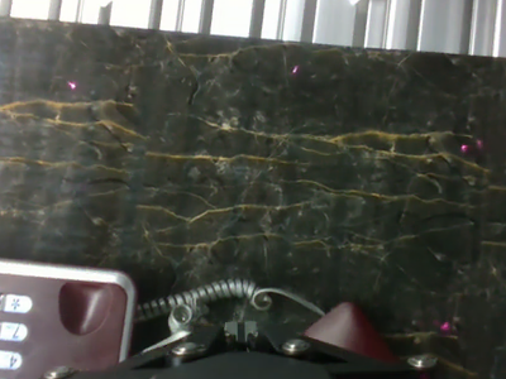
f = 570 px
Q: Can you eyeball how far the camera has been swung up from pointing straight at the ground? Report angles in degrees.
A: 5°
